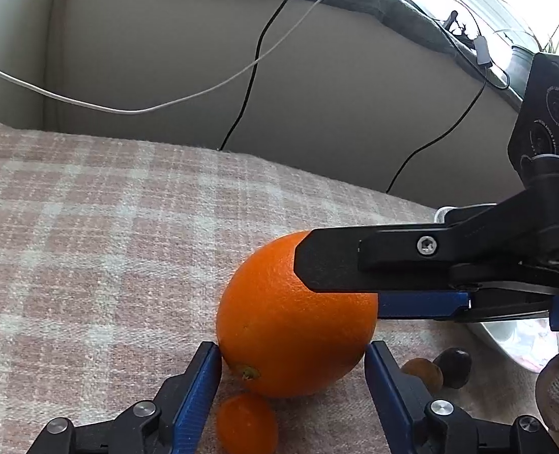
Now find how far the spot at x=169, y=230 is from the spot at x=318, y=301. I need it in millimetres. Leave out the unit.
106

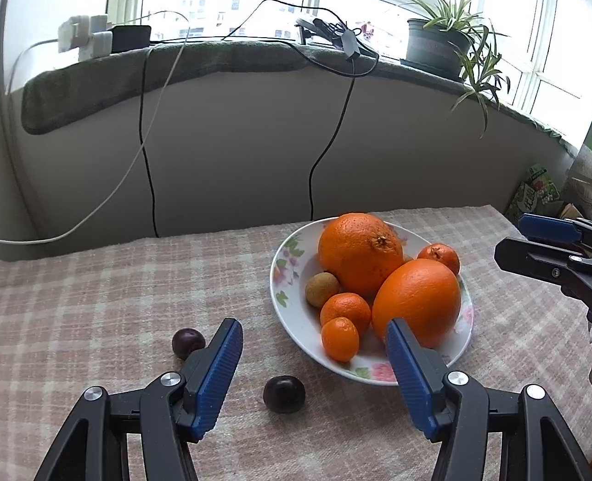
Now find how far the spot at x=239, y=178 is from the spot at x=133, y=92. I need it in millimetres. Leave out the unit.
202

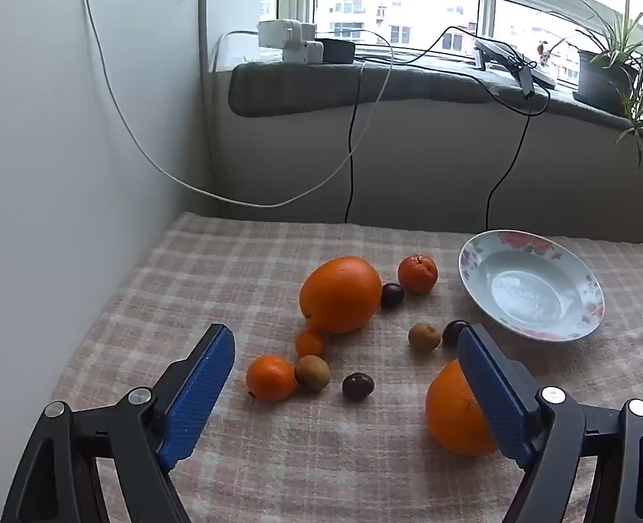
Now find how far the spot at x=490, y=191 is from the spot at x=389, y=178. I need it in millimetres. Leave out the unit.
183

